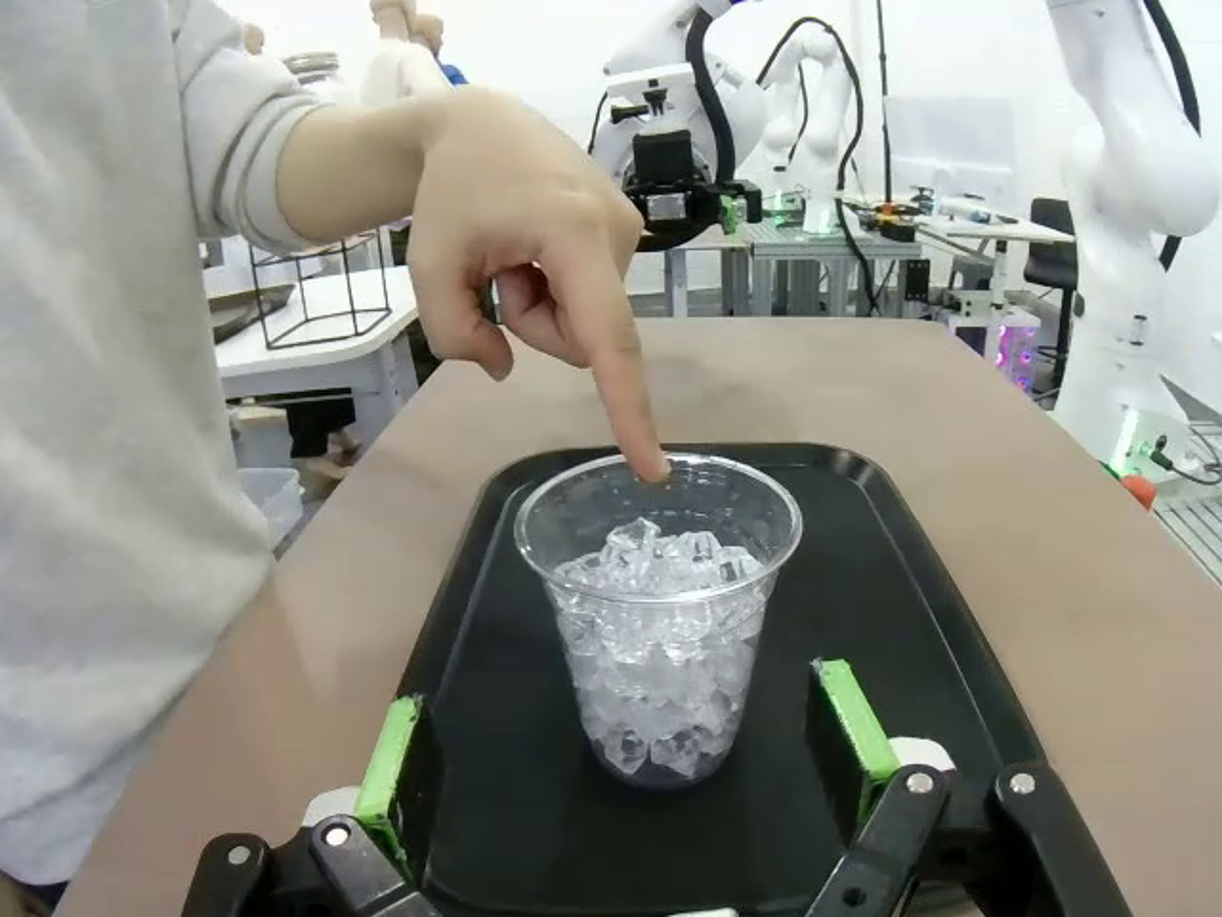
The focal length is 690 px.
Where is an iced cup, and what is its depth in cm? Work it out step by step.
Location: (659, 572)
Opposite edges: (590, 738), (682, 454)
Span in the image = sqrt((682 - 590)**2 + (738 - 454)**2) = 299 px
Real span ~ 11.1 cm
Distance = focal length * real span / span in the image = 690 * 11.1 / 299 = 25.6 cm
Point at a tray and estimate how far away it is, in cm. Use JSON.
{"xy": [541, 831], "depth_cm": 23.1}
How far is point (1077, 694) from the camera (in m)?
0.28
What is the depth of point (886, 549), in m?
0.38
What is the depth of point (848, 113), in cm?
202.7
